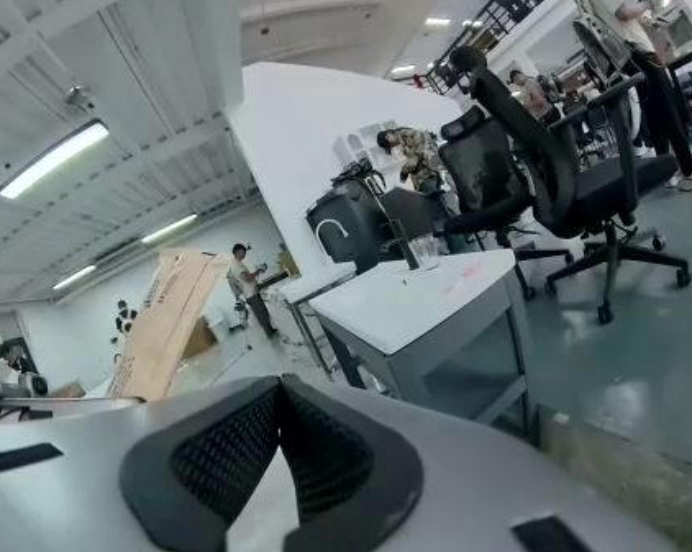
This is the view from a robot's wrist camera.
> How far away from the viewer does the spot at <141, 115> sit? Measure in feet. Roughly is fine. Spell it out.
Five feet.
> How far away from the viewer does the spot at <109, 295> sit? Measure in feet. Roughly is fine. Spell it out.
Twelve feet.
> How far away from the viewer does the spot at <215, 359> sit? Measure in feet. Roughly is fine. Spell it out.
Twelve feet.
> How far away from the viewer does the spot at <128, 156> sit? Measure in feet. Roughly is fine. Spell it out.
Six feet.
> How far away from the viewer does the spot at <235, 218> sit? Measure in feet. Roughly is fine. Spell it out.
Fifteen feet.
